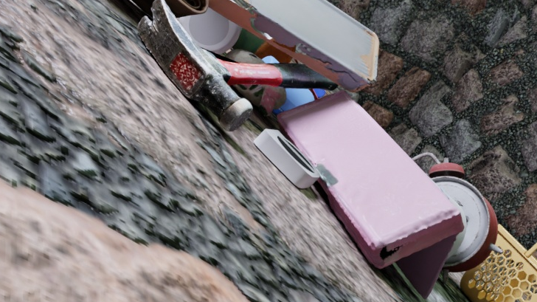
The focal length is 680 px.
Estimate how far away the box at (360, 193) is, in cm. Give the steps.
Opposite edges: (280, 112), (435, 282)
Actual size ≈ 23.3 cm
Apparent size = sqrt((435 - 280)^2 + (282 - 112)^2) = 230 px
Depth = focal length * actual size / apparent size = 680 * 23.3 / 230 = 68.9 cm
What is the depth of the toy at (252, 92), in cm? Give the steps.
Opposite edges: (232, 49), (274, 110)
Actual size ≈ 8.5 cm
Apparent size = sqrt((274 - 232)^2 + (110 - 49)^2) = 74 px
Depth = focal length * actual size / apparent size = 680 * 8.5 / 74 = 78.1 cm
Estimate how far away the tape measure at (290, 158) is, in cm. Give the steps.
Opposite edges: (261, 132), (313, 184)
Actual size ≈ 6.8 cm
Apparent size = sqrt((313 - 261)^2 + (184 - 132)^2) = 74 px
Depth = focal length * actual size / apparent size = 680 * 6.8 / 74 = 62.5 cm
